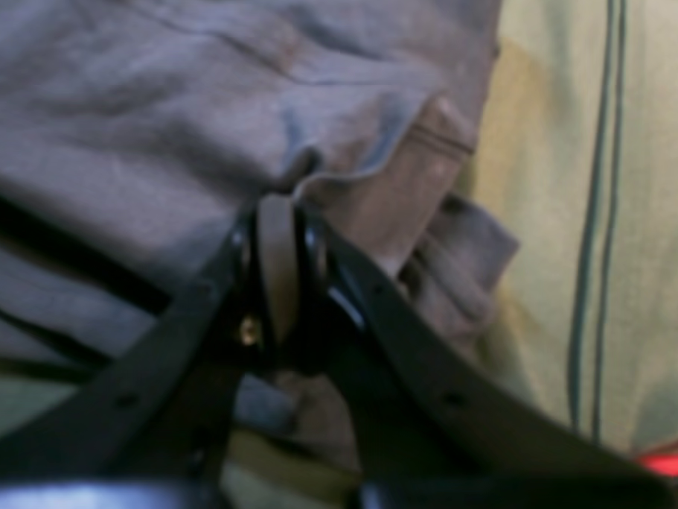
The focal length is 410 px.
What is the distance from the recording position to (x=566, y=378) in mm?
152

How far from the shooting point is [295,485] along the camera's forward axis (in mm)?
124

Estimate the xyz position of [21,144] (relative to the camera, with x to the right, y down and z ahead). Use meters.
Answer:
(-0.099, -0.034, 0.117)

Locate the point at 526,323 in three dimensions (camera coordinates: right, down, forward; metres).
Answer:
(0.067, 0.025, 0.156)

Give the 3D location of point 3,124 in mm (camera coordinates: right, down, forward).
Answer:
(-106, -41, 117)

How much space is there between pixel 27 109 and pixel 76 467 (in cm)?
12.5

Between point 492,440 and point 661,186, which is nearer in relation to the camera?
point 492,440

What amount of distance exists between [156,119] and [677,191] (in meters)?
0.198

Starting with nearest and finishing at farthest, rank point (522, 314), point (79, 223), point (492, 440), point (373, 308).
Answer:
point (492, 440), point (373, 308), point (79, 223), point (522, 314)

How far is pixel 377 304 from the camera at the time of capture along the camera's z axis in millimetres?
79

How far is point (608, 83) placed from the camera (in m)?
0.186

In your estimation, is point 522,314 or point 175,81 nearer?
point 175,81

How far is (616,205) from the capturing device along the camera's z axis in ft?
0.561

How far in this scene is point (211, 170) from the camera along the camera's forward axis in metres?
0.124

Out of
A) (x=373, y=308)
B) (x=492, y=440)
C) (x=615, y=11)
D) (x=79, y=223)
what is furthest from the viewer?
(x=615, y=11)

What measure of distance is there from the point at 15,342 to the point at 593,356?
0.198 m

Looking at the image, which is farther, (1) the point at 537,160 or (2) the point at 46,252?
(1) the point at 537,160

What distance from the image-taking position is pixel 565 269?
162mm

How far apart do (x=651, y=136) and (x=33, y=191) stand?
0.231 metres

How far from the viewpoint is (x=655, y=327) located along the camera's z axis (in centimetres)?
15.9

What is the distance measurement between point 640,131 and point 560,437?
0.572 feet

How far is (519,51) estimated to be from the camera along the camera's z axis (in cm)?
18.8

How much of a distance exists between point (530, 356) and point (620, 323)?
36mm
